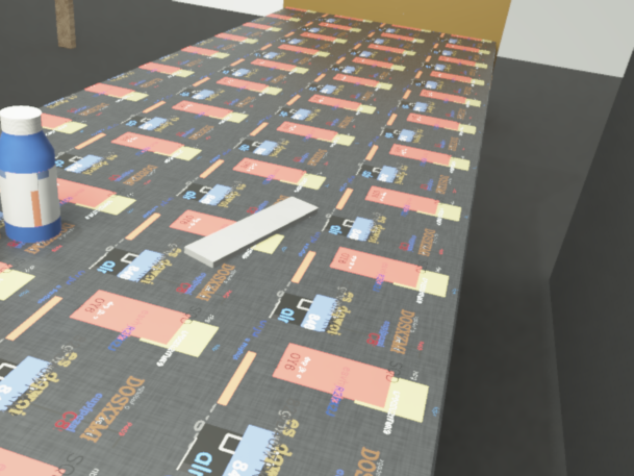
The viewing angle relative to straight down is 61°.
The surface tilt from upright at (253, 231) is 90°.
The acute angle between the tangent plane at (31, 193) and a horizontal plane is 90°.
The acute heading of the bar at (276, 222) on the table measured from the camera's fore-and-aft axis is 32°.
